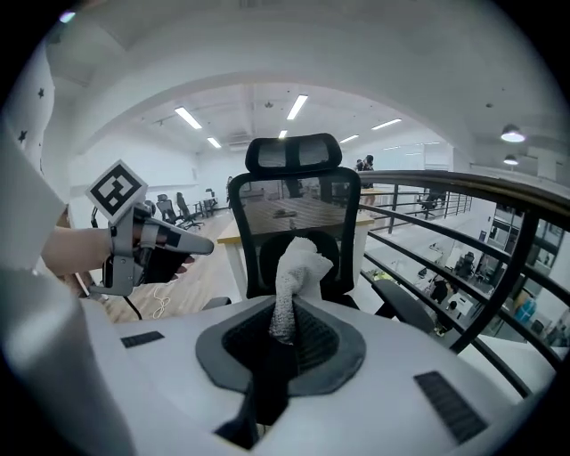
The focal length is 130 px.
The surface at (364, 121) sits 3.3 metres from the camera.
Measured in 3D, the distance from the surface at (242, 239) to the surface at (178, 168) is 5.1 metres.
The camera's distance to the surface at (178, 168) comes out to 3.6 metres.
